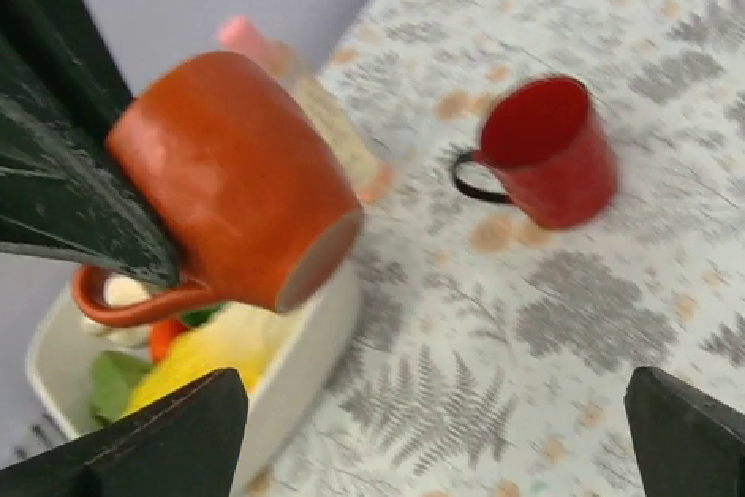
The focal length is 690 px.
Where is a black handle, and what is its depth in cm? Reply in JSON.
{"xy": [472, 192], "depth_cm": 55.1}
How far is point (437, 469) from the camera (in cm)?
49.3
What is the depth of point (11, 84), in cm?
15.7
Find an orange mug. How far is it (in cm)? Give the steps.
Location: (215, 144)
Opposite edges: (116, 125), (283, 313)
Size in the image = √((283 - 116)² + (313 - 125)²) = 251 px
True size ≈ 6.2 cm
Distance from the camera = focal length × true size / size in the image = 690 × 6.2 / 251 = 17.0 cm
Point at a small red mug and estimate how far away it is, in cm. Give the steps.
Location: (555, 181)
Opposite edges: (505, 97), (558, 229)
Size in the image = √((558 - 505)² + (229 - 97)²) = 142 px
True size ≈ 10.9 cm
Distance from the camera = focal length × true size / size in the image = 690 × 10.9 / 142 = 53.0 cm
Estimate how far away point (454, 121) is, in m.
0.676
